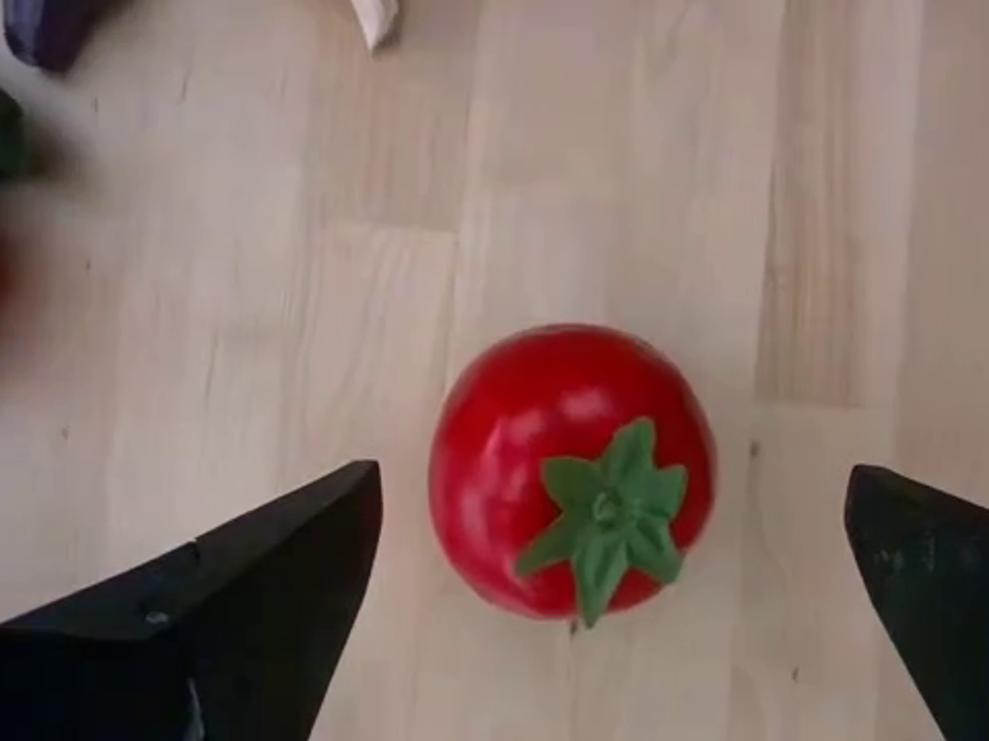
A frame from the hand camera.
* **the red tomato breadth:** 6.4 centimeters.
* **the red tomato camera depth:** 13.4 centimeters.
